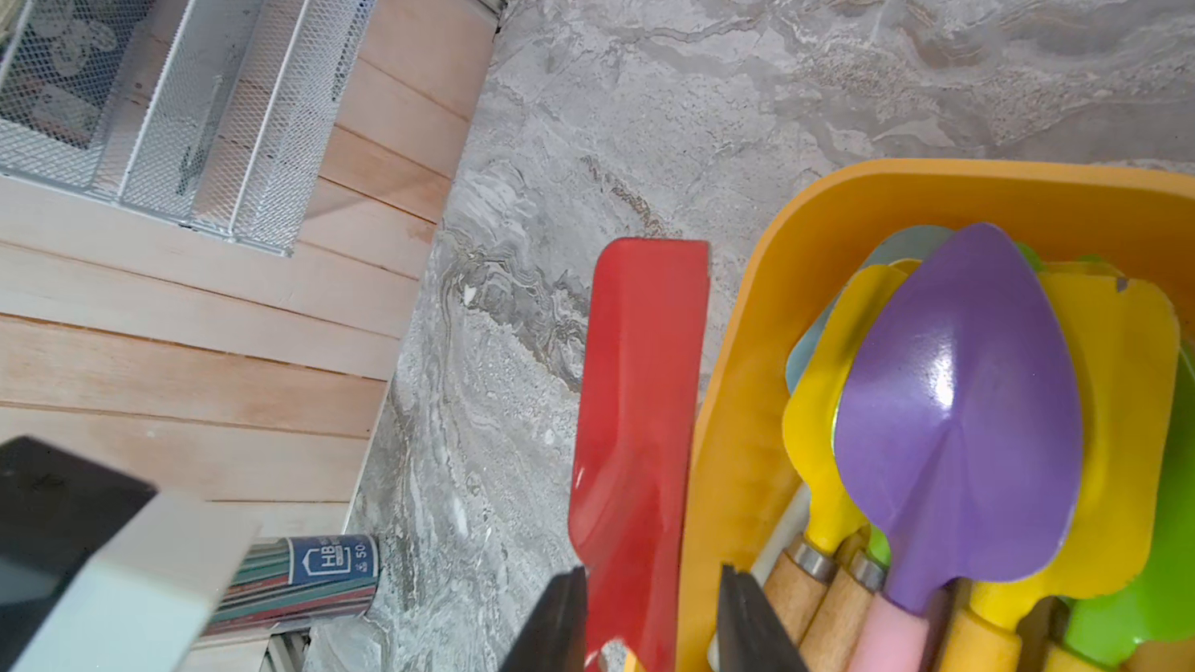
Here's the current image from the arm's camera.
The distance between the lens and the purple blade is 0.169 m.
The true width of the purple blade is 0.078 m.
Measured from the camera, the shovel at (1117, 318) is 0.144 m away.
